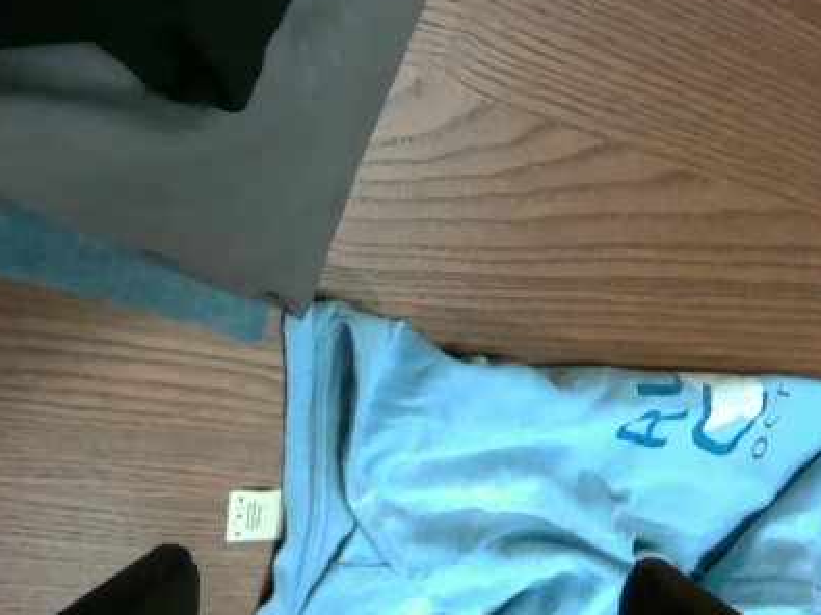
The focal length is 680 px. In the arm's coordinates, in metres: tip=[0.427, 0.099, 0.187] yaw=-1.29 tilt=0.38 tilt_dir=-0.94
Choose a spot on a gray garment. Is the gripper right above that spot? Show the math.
Gray garment: pixel (206, 185)
Going straight down, the gripper lands at: (254, 301)
Gap right in the picture ~ -0.014 m
Gap up in the picture ~ 0.042 m
Picture right, in the arm's axes = (cos(yaw), sin(yaw)) = (cos(-1.29), sin(-1.29)) = (0.277, -0.961)
Picture up, in the arm's axes = (-sin(yaw), cos(yaw)) = (0.961, 0.277)
Move = gap right * picture right + gap up * picture up = -0.014 * (0.277, -0.961) + 0.042 * (0.961, 0.277) = (0.036, 0.025) m
Goal = tip + move = (0.427, 0.099) + (0.036, 0.025) = (0.463, 0.124) m
Length of the move = sqrt(0.036**2 + 0.025**2) = 0.044 m
Lined up (within 0.02 m)? 0.044 >= 0.02, so no
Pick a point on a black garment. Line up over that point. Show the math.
Black garment: pixel (183, 21)
Going straight down, the gripper lands at: (254, 301)
Gap right in the picture ~ -0.018 m
Gap up in the picture ~ 0.081 m
Picture right, in the arm's axes = (cos(yaw), sin(yaw)) = (cos(-1.29), sin(-1.29)) = (0.277, -0.961)
Picture up, in the arm's axes = (-sin(yaw), cos(yaw)) = (0.961, 0.277)
Move = gap right * picture right + gap up * picture up = -0.018 * (0.277, -0.961) + 0.081 * (0.961, 0.277) = (0.073, 0.040) m
Goal = tip + move = (0.427, 0.099) + (0.073, 0.040) = (0.500, 0.139) m
Length of the move = sqrt(0.073**2 + 0.040**2) = 0.083 m
Already lined up (within 0.02 m)? 0.083 >= 0.02, so no
